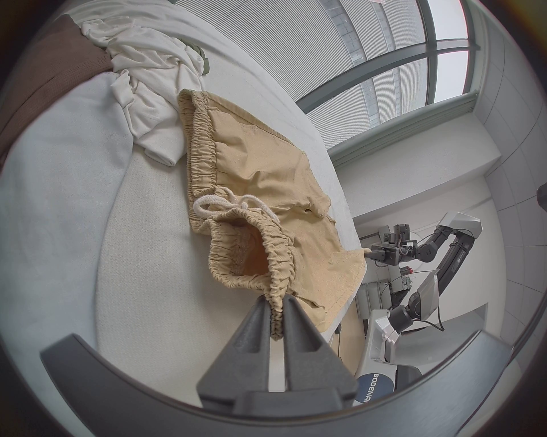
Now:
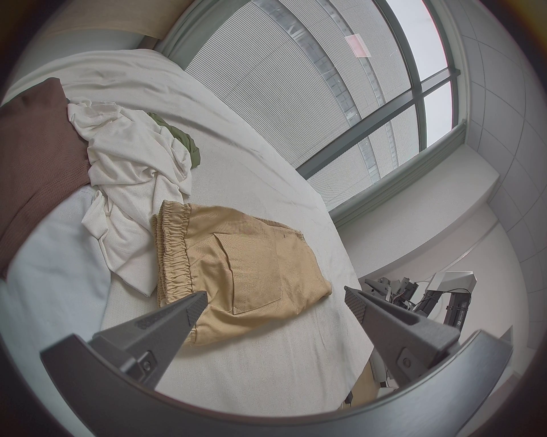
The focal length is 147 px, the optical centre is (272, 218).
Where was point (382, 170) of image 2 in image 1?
[383, 116]
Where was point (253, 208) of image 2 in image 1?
[261, 120]
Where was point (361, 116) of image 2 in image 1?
[367, 58]
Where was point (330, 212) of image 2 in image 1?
[326, 149]
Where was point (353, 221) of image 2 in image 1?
[348, 164]
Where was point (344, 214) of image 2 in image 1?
[339, 155]
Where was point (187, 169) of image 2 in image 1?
[201, 71]
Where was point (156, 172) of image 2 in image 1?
[180, 61]
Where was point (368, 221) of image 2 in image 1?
[363, 165]
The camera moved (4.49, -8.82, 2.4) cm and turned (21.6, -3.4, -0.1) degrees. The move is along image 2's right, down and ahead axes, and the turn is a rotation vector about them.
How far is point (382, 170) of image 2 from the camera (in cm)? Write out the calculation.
In image 1: (383, 116)
Lens distortion: too large to triangulate
Depth by eye ≈ 149.7 cm
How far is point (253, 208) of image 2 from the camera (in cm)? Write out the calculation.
In image 1: (261, 120)
Lens distortion: too large to triangulate
Depth by eye ≈ 39.5 cm
